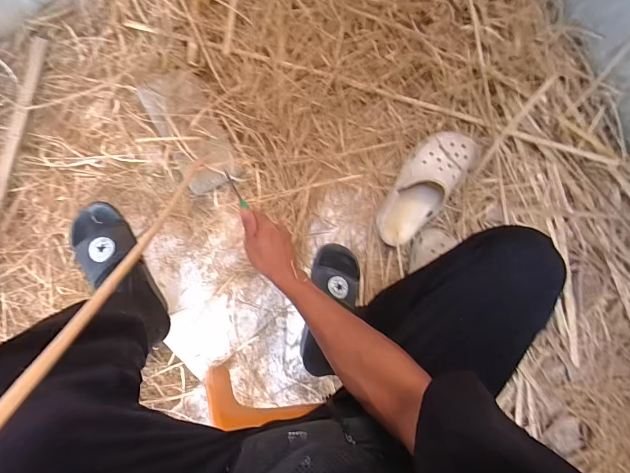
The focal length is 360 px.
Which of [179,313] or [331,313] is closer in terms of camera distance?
[331,313]

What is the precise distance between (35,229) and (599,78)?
3.967ft

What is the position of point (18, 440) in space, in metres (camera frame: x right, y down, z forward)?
(-0.202, 0.139, 0.232)

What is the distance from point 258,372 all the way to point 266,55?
25.03 inches

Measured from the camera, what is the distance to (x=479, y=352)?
0.43 metres

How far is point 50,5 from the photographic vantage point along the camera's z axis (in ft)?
1.97

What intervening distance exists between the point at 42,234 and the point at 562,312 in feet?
3.73

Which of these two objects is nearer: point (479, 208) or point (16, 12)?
point (16, 12)

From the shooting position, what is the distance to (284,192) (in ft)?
2.23

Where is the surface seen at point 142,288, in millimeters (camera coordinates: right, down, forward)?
(-319, 95, 641)

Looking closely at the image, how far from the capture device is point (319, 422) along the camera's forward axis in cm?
37.2

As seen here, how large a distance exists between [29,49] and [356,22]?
1.965 feet

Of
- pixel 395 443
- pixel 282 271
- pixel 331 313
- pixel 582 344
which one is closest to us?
pixel 395 443

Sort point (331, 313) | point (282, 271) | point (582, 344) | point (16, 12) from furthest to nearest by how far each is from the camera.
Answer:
point (582, 344) > point (16, 12) > point (282, 271) > point (331, 313)

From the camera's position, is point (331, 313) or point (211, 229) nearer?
point (331, 313)

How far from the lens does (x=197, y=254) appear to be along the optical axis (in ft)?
2.31

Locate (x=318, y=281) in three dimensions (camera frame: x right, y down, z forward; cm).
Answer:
(0.5, 9.0, 70.9)

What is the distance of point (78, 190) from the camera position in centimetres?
64.8

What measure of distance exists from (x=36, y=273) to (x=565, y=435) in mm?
1235

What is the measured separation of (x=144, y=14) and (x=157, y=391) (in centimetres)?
72.0

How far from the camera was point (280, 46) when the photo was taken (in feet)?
2.31

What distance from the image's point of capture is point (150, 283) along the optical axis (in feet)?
2.21

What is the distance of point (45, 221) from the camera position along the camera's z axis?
643mm
